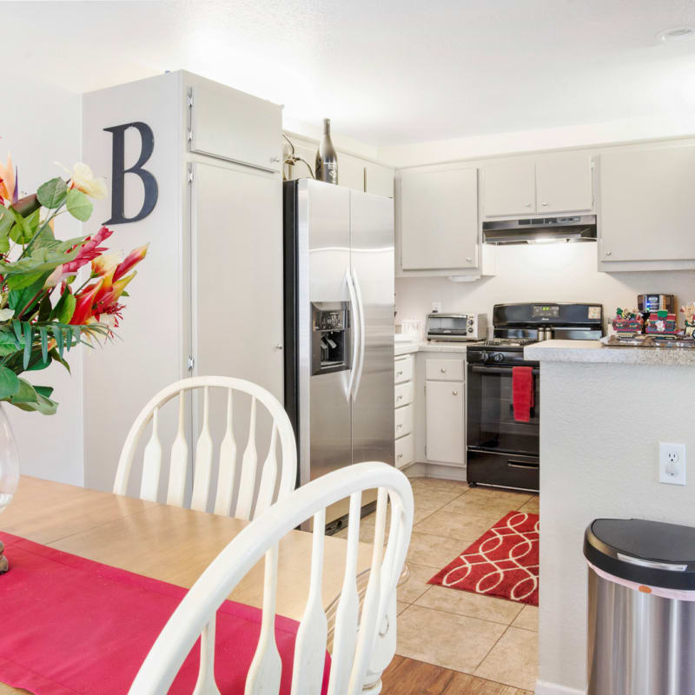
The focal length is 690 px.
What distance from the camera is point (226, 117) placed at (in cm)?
307

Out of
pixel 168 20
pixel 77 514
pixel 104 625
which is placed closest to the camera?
pixel 104 625

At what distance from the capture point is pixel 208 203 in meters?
2.98

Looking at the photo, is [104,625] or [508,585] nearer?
[104,625]

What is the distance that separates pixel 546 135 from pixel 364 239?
70.8 inches

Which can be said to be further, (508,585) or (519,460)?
(519,460)

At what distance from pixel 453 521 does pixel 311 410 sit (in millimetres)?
1077

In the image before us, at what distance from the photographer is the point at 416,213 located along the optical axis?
500cm

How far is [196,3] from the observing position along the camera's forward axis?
108 inches

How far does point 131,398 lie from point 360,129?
265 centimetres

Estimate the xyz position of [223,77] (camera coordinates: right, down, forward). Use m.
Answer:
(-0.67, -1.46, 3.73)

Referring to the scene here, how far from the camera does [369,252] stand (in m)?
3.93

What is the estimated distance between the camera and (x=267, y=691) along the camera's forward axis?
0.68 meters

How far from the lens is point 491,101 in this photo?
4.14 meters

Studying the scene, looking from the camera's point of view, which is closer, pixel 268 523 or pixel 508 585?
pixel 268 523

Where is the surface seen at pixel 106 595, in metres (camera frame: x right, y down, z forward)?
(-0.37, 0.38, 1.05)

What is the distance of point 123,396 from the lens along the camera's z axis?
120 inches

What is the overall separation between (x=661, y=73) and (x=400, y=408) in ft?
8.15

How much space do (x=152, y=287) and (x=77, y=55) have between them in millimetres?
1153

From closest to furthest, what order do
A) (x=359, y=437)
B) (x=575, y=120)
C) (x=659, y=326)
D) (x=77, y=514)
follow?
(x=77, y=514)
(x=659, y=326)
(x=359, y=437)
(x=575, y=120)

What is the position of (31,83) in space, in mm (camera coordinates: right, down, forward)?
(-1355, -1131, 2957)

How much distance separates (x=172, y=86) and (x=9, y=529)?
6.96 feet

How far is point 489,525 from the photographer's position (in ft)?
12.4
